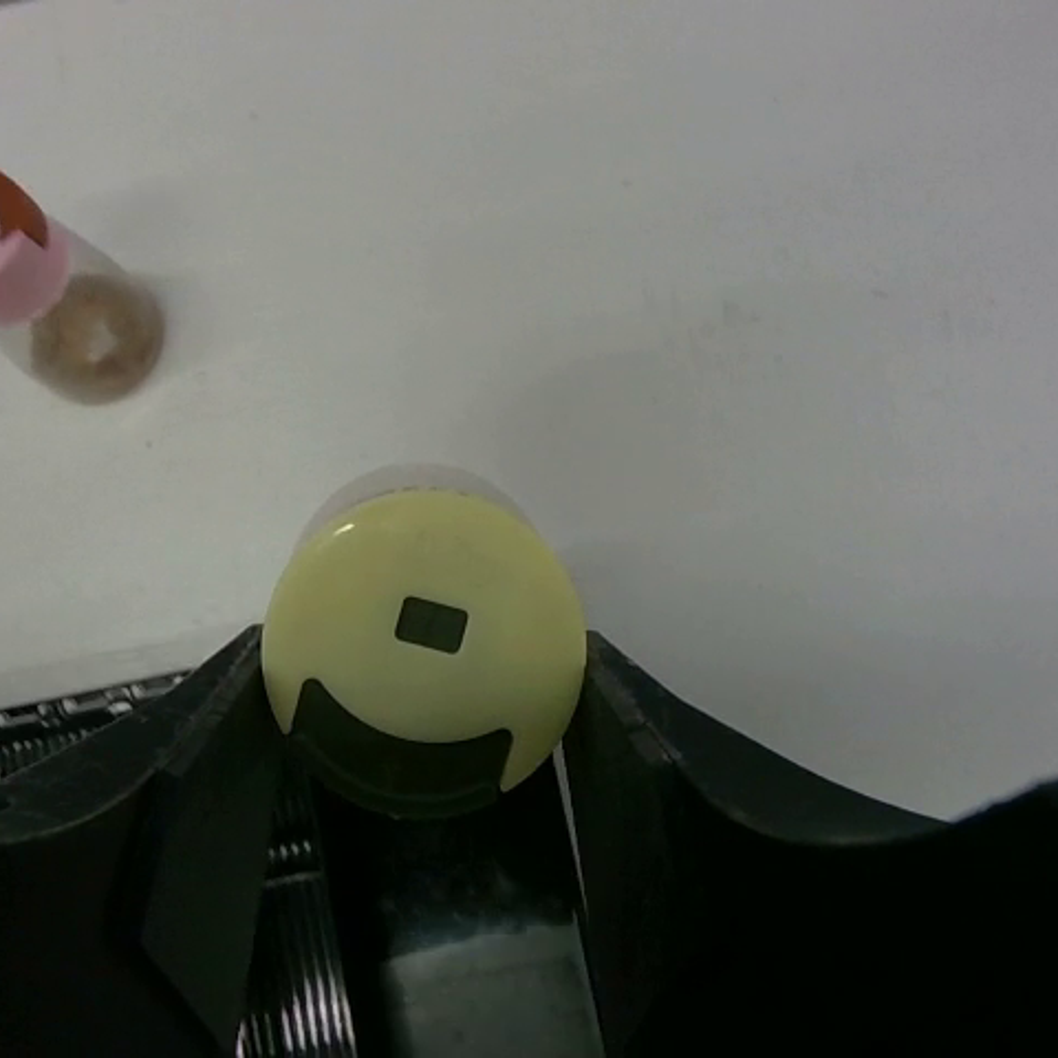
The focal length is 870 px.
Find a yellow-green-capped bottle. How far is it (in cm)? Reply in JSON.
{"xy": [426, 640], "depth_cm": 12.2}
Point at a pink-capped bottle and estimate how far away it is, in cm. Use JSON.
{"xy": [36, 274], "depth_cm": 30.8}
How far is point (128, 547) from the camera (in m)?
0.383
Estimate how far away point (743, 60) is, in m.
0.401
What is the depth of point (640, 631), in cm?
36.1
